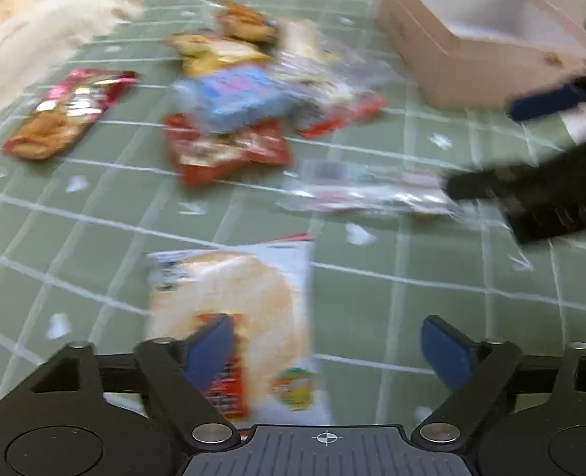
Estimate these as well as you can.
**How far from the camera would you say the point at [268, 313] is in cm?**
17.6 centimeters.

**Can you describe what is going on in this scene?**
A black gripper is positioned over a grey-green surface with pale grid lines, close to a square, shiny packet. More small packets in various colours lie further back, and part of a pale box shows at the top right. Another dark mechanical part reaches in from the right edge.

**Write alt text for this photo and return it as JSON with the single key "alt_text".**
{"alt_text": "Black gripper fingers near a square packet on a grey-green surface, with more colourful packets scattered behind it."}

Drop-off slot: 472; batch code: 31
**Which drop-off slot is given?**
Slot 472

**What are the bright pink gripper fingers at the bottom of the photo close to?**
The fingers are black, not pink; they're near a square packet.

